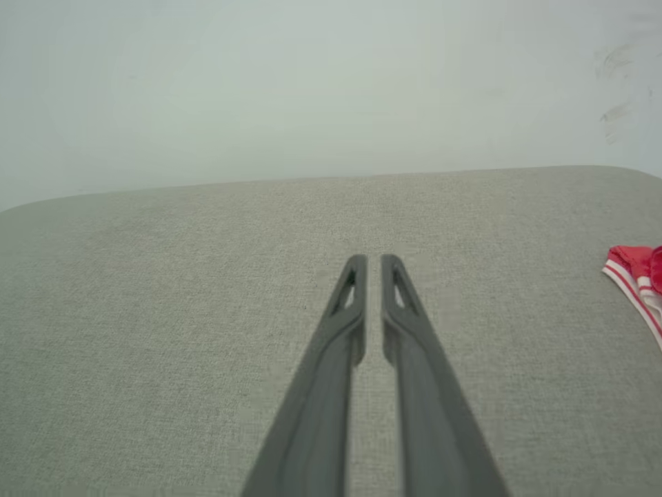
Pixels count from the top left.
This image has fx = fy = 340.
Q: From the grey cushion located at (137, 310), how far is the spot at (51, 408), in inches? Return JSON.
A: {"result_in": 3.6}
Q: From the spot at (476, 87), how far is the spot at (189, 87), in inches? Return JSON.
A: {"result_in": 20.0}
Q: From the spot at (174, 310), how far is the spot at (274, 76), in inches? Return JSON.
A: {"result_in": 17.8}
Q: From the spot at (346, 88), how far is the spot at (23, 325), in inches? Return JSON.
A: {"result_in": 20.7}
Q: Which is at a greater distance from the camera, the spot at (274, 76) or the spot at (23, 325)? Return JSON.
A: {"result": "spot at (274, 76)"}
